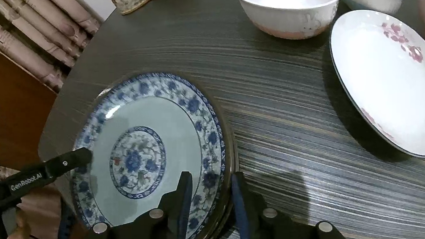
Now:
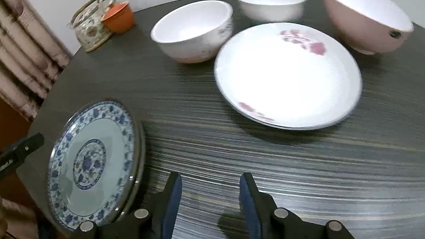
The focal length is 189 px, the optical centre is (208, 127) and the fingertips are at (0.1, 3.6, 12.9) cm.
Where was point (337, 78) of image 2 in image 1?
out of view
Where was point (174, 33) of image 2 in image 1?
out of view
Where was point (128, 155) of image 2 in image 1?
[211, 164]
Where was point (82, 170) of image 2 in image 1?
[126, 170]
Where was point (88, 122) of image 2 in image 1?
[131, 99]
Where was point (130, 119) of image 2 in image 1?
[210, 109]
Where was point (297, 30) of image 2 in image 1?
[397, 26]
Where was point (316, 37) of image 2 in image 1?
[414, 40]
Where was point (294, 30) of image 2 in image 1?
[394, 26]
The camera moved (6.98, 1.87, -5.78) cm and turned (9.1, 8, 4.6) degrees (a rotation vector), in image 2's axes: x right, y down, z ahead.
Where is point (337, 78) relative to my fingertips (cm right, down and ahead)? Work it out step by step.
In image 1: out of view, so can't triangulate
Estimated depth ≈ 17.2 cm
Right of the camera ≈ 14.6 cm
Down from the camera ≈ -5.6 cm
Offset = (right, down, depth) - fingertips = (14.6, -5.6, 17.2) - (0.1, 3.6, 12.9) = (14.5, -9.2, 4.3) cm
Between the fingers? no
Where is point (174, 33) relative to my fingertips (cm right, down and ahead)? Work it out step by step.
In image 1: out of view, so can't triangulate
Estimated depth ≈ 26.1 cm
Right of the camera ≈ -5.2 cm
Down from the camera ≈ -14.4 cm
Offset = (right, down, depth) - fingertips = (-5.2, -14.4, 26.1) - (0.1, 3.6, 12.9) = (-5.3, -18.0, 13.2) cm
Between the fingers? no
